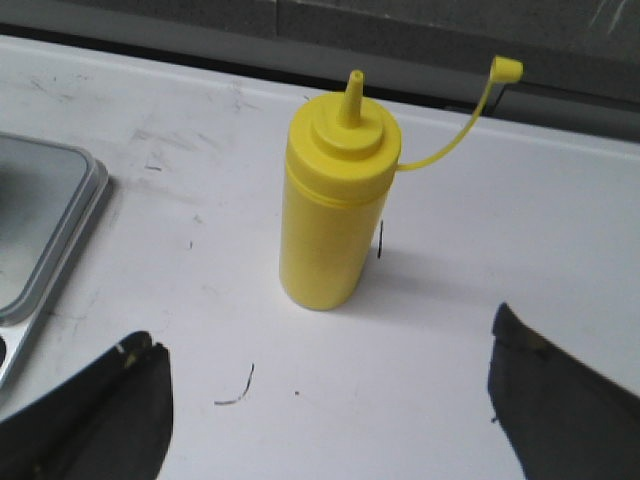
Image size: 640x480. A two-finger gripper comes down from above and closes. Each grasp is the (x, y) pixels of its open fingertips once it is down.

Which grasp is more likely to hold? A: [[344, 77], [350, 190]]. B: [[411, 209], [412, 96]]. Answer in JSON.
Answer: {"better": "A", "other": "slips"}

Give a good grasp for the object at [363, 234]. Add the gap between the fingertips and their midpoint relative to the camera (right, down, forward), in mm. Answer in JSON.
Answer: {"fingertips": [[269, 122], [417, 121]], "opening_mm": 75, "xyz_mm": [14, -53, 247]}

